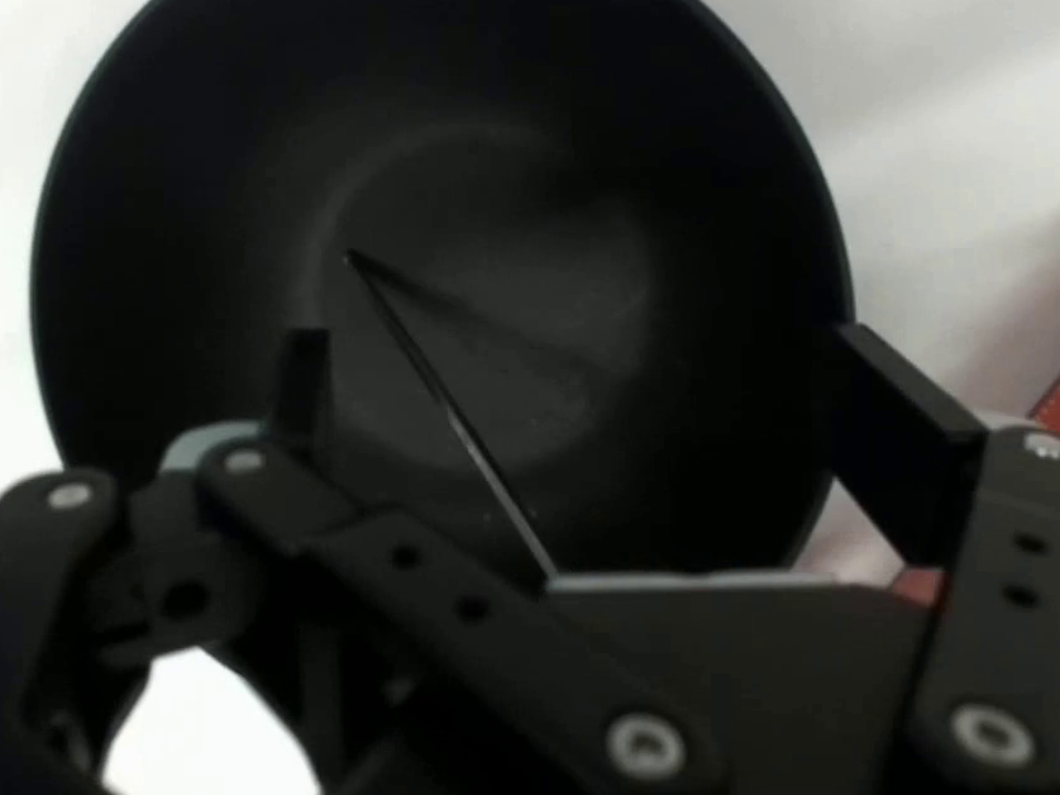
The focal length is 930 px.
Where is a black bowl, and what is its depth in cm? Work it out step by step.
Position in the image: (424, 84)
Endpoints: (63, 135), (849, 314)
Span in pixels = √((849 - 63)² + (314 - 135)²) = 806 px
True span ≈ 18.2 cm
Depth = focal length × true span / span in pixels = 930 × 18.2 / 806 = 21.0 cm
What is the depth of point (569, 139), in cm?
22.2
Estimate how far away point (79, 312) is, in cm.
24.6
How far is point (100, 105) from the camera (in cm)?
22.3
